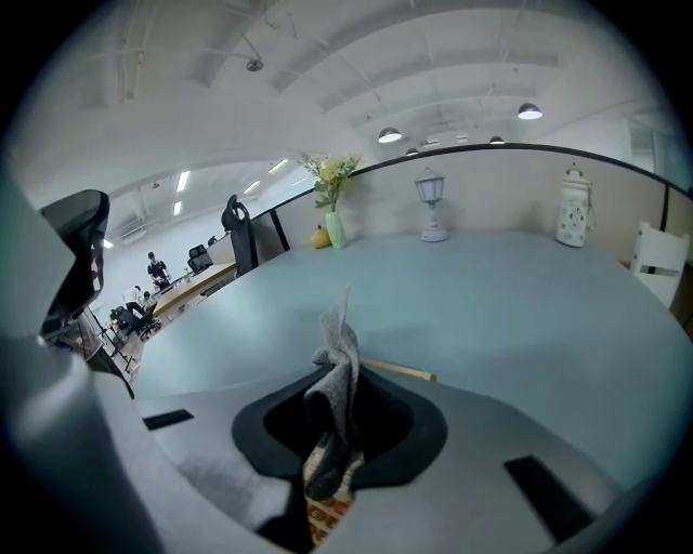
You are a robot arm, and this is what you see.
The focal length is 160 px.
Distance (pixel column 489, row 206, the vase near column 331, row 222) (centimetres)	49
farther from camera (the lantern near column 433, row 212 vs the vase near column 331, row 222)	vase
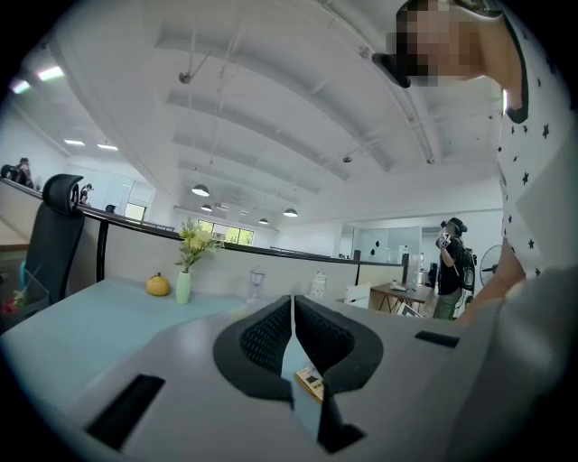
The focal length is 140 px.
Distance (pixel column 415, row 254, pixel column 367, row 168) (centimetres)	316
farther from camera (pixel column 231, row 161 vs pixel column 247, row 192)	pixel column 247, row 192
